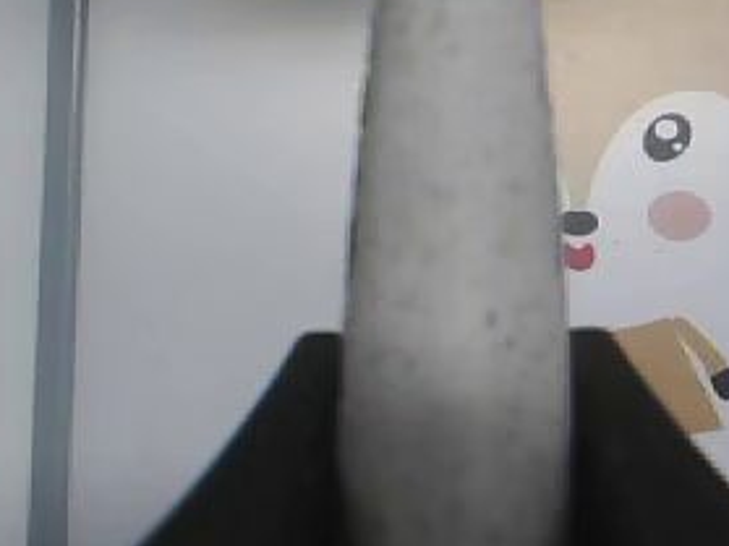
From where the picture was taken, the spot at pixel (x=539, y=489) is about 9 cm away.
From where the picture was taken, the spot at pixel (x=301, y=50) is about 28 cm away.
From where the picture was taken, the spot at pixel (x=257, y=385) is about 28 cm away.
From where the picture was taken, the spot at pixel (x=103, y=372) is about 28 cm away.
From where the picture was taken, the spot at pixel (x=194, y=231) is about 28 cm away.
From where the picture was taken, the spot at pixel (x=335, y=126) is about 28 cm away.
